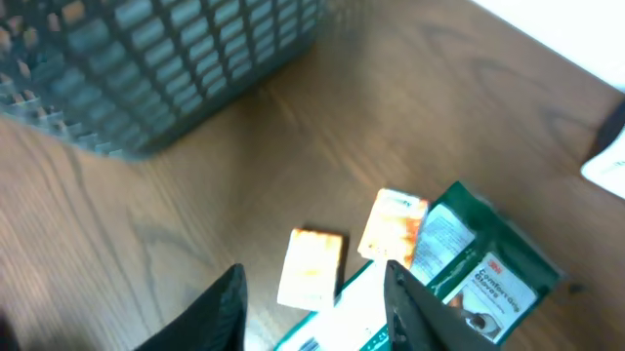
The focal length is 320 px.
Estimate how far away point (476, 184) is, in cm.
37.2
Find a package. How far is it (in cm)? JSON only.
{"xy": [400, 210], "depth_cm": 32.9}
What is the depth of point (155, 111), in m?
0.324
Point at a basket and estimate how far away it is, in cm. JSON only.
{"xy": [122, 68], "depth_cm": 25.8}
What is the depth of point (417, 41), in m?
0.456
